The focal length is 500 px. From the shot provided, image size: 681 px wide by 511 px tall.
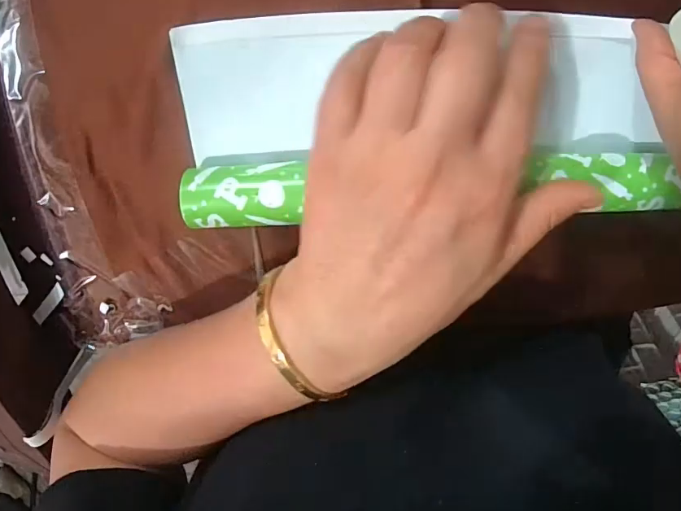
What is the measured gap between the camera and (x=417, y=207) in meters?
0.161

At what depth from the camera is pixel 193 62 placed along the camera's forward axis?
209mm

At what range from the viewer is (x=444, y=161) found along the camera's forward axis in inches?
6.23

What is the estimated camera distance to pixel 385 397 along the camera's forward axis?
0.878ft

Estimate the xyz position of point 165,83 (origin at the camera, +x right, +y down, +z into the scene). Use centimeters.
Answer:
(-8.7, -7.9, 21.8)

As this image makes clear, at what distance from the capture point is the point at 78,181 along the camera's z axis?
0.252m

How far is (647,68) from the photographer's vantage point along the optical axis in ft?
0.537

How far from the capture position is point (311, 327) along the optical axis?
7.33 inches

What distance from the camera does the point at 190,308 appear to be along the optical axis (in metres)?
0.293

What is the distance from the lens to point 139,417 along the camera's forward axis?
0.755 ft
